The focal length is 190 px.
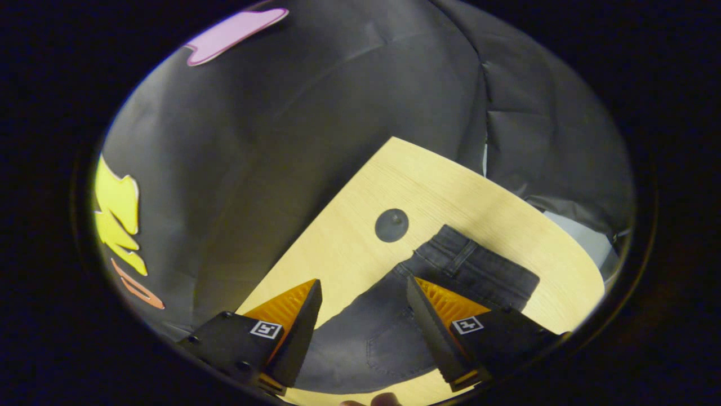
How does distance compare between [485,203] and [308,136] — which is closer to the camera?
[485,203]

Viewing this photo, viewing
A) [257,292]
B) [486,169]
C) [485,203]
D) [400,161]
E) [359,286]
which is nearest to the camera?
[485,203]

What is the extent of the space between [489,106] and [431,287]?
599 millimetres

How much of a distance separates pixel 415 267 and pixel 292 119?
30.4cm

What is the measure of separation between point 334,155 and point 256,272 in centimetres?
38.6

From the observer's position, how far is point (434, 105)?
0.321 metres

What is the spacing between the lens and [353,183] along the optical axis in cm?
36.0

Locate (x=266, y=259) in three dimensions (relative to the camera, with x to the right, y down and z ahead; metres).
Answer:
(-0.234, 0.146, 0.386)

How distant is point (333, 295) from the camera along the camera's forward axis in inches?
10.79

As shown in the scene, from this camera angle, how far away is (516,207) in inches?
6.73

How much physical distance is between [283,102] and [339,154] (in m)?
0.160

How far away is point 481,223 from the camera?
0.195 metres

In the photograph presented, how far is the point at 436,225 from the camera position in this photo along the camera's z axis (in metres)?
0.232

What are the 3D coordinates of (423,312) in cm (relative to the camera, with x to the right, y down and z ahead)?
(4.2, 7.9, 9.6)

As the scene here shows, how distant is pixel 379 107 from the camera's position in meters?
0.304

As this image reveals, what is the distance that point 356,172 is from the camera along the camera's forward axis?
39.0 centimetres

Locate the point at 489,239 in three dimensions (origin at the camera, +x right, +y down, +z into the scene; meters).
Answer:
(0.160, 0.046, 0.181)

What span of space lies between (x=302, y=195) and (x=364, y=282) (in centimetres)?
22.0

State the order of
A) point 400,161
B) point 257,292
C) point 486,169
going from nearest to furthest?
point 400,161 → point 257,292 → point 486,169

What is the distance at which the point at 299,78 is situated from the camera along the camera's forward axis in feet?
0.655

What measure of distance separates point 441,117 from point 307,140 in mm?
308

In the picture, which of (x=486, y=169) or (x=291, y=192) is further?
(x=486, y=169)

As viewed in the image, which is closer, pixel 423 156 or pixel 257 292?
pixel 423 156
